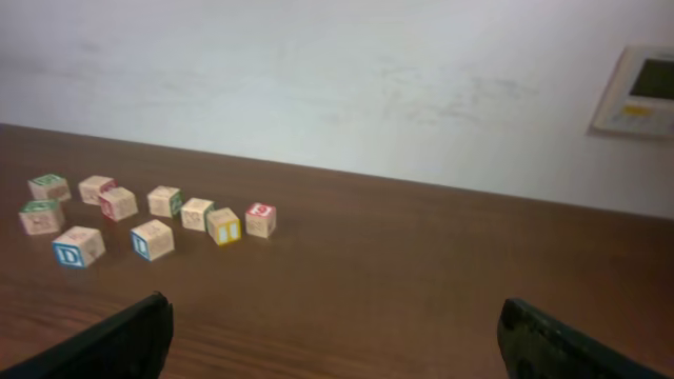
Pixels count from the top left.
Point x=452, y=90 sits twenty-two inches from the camera.
The depth of point x=105, y=291 is thirteen inches.
The distance between the lens and point x=221, y=218 is sixteen inches.
In camera coordinates, point x=562, y=42 has a depth of twenty inches.
